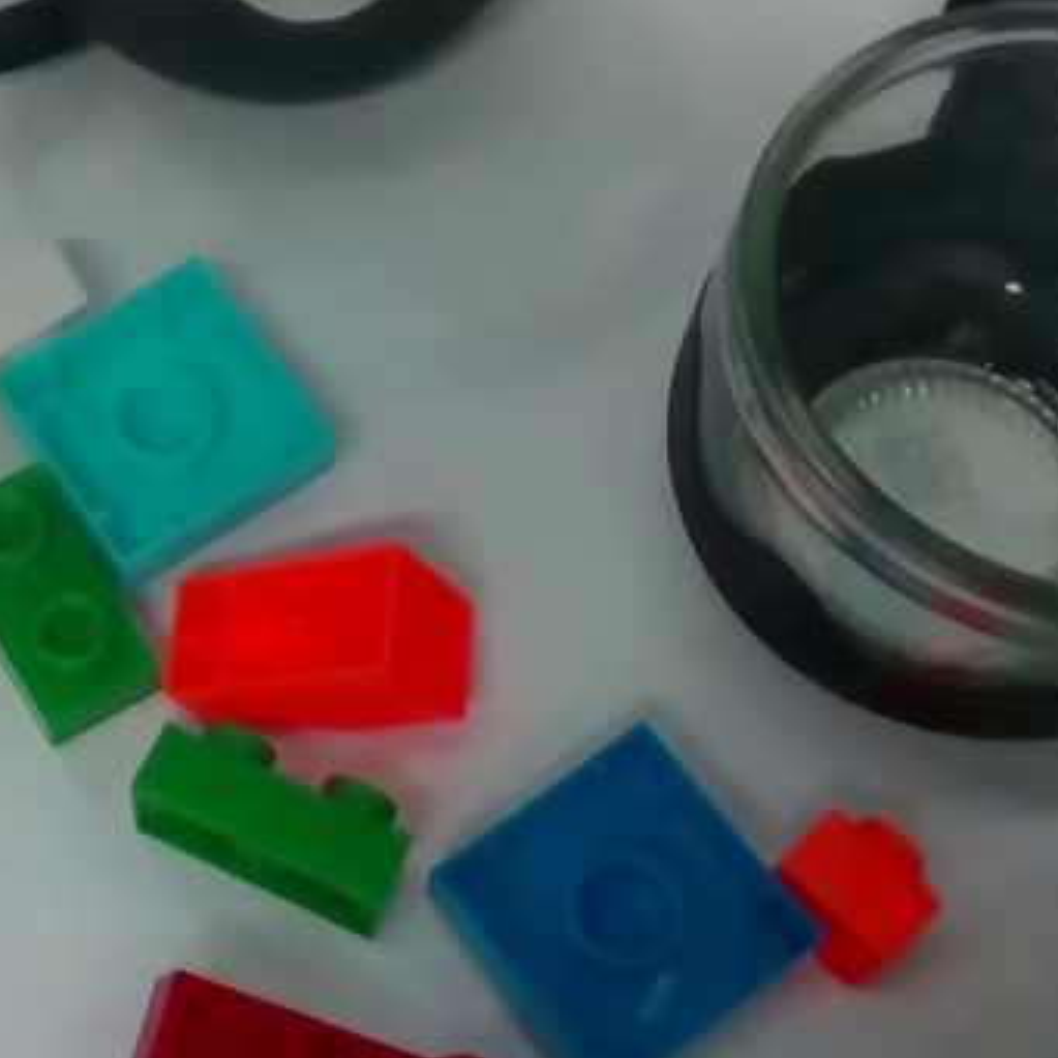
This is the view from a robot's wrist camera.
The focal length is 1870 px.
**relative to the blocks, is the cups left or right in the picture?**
Right

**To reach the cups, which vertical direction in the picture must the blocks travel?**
Up

